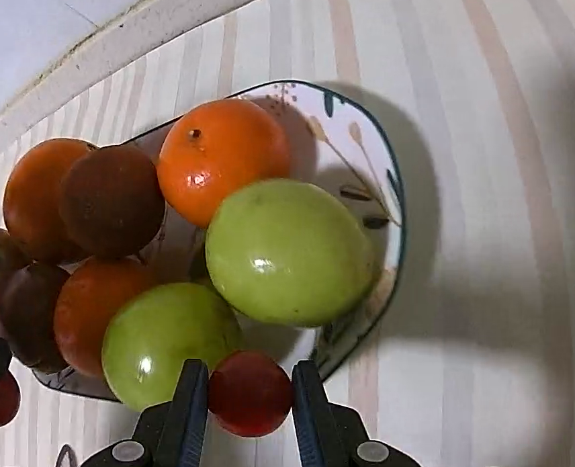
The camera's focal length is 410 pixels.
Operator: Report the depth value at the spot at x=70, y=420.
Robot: approx. 9.4in
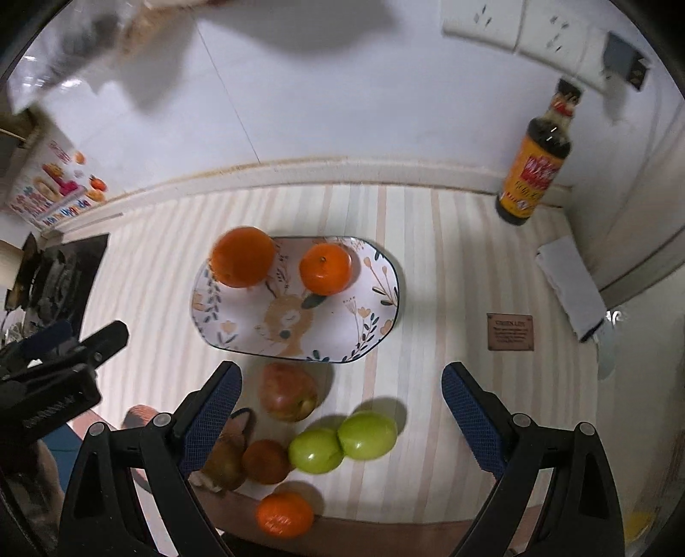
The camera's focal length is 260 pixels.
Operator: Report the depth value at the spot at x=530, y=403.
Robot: approx. 9.8in
